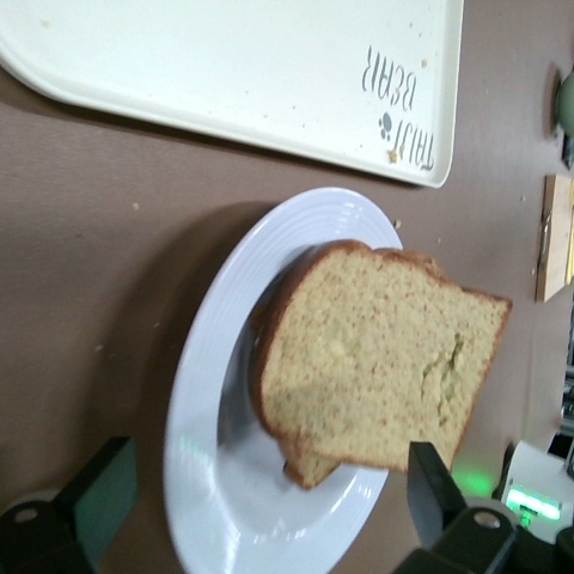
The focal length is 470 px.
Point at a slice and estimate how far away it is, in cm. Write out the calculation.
Pixel: (376, 349)
Edge pixels: (331, 458), (412, 256)
Apparent span = √((412 - 331)² + (458 - 256)²) = 218 px
True span ≈ 11.0 cm
Distance = focal length × true span / apparent span = 470 × 11.0 / 218 = 23.7 cm
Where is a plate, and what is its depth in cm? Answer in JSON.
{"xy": [238, 514], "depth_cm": 22.1}
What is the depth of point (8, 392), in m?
0.153
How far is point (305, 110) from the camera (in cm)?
26.0
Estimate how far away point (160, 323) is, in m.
0.199
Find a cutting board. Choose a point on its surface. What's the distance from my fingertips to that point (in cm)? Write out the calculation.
Where the fingertips would meet: pixel (272, 467), depth ≈ 16.4 cm
Cutting board: pixel (559, 212), depth ≈ 90.5 cm
Ahead = object depth - fingertip depth = 90.5 - 16.4 = 74.1 cm
Right of the fingertips ≈ 51.7 cm
Down from the fingertips ≈ -22.0 cm
Total distance = √(ahead² + right² + down²) = √(74.1² + 51.7² + (-22.0)²) = 93.0 cm
